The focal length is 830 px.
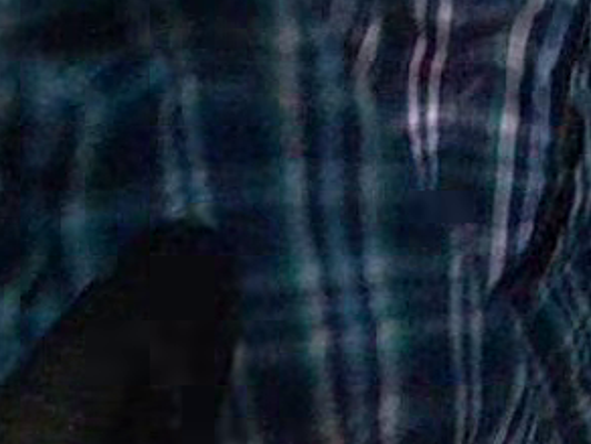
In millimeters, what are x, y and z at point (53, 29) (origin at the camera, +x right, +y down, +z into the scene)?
(-28, -22, 99)

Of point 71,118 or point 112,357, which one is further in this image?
point 71,118

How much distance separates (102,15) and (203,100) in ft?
0.055

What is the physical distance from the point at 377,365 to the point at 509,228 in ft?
0.120

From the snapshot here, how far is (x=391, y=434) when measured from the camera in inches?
5.11

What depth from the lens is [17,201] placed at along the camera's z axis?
0.335ft

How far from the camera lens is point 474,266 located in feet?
0.460

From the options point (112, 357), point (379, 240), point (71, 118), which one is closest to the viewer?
point (112, 357)

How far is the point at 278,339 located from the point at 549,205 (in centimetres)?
6.1

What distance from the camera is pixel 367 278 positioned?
0.127m

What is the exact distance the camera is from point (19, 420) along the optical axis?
6.5 cm

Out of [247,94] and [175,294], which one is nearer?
[175,294]

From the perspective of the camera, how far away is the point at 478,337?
0.457 feet

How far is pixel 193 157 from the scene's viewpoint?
112mm

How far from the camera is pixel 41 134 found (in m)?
0.101

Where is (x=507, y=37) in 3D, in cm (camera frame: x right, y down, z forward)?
(3.5, -3.1, 13.2)

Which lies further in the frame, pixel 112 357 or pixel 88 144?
pixel 88 144

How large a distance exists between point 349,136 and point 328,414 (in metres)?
0.042

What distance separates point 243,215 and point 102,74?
0.027m

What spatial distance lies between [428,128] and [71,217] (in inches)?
2.25

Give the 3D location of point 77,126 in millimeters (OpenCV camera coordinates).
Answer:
(-26, -11, 103)

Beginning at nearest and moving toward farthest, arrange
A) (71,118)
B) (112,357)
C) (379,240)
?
(112,357) < (71,118) < (379,240)

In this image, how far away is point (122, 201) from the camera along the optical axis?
109 mm
